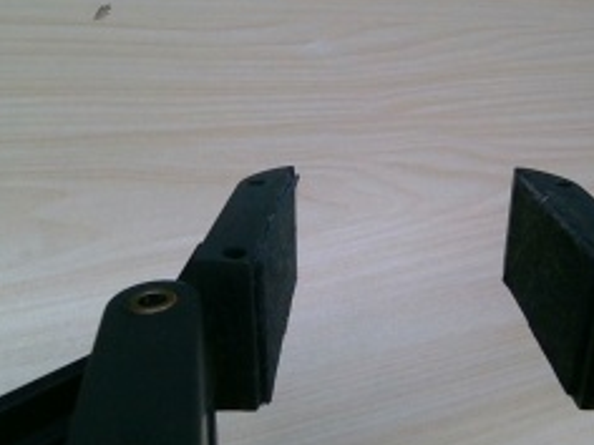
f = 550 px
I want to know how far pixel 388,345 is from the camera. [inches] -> ~8.4 in
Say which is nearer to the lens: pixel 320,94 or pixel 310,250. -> pixel 310,250
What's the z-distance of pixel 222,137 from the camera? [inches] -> ~10.5 in
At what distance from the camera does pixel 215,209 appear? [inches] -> ~9.5 in
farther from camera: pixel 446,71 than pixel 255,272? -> yes
